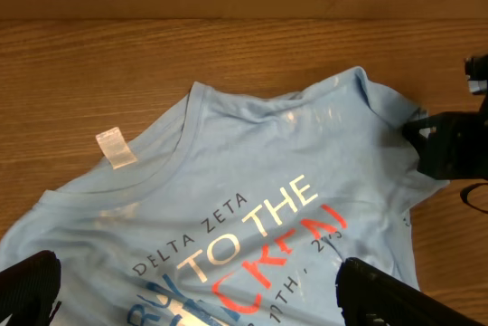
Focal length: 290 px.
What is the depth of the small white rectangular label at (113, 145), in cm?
32.7
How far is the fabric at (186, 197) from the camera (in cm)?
34.7
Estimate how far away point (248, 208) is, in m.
0.334
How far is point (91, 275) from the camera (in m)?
0.294
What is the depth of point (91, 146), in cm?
32.0
